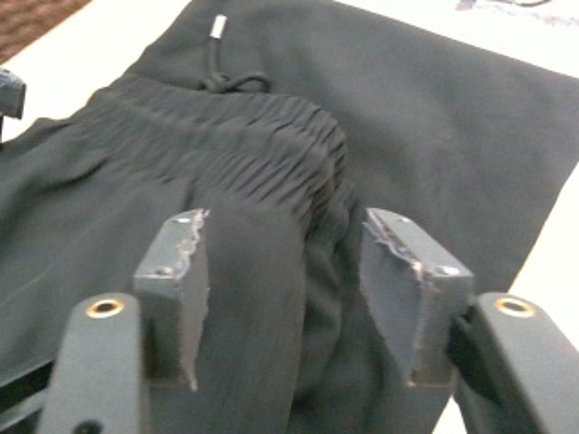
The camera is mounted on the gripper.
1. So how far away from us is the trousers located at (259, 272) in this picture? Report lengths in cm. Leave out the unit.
15.9
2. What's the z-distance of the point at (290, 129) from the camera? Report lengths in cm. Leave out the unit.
20.1
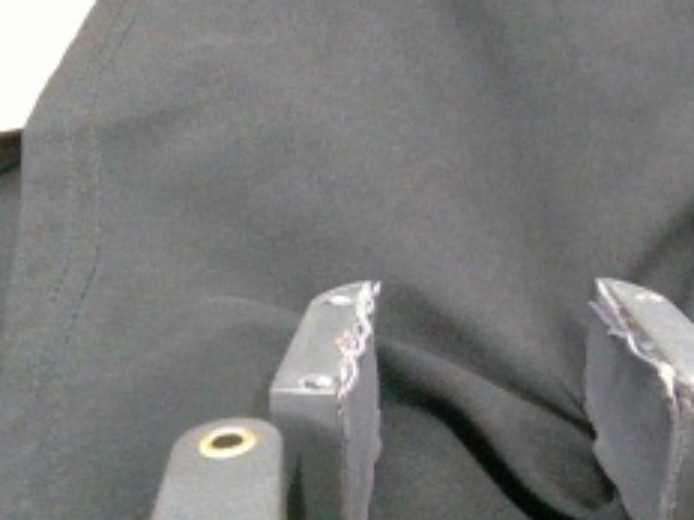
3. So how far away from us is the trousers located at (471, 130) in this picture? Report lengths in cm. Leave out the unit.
17.6
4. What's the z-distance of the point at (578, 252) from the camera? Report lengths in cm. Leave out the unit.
15.5
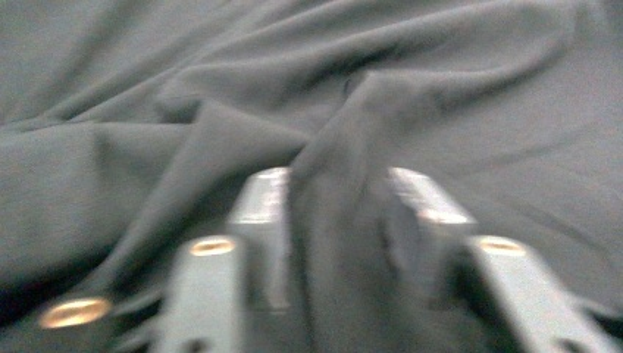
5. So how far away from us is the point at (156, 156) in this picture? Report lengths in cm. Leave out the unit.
11.7
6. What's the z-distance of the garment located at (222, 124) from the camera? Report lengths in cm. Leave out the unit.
12.1
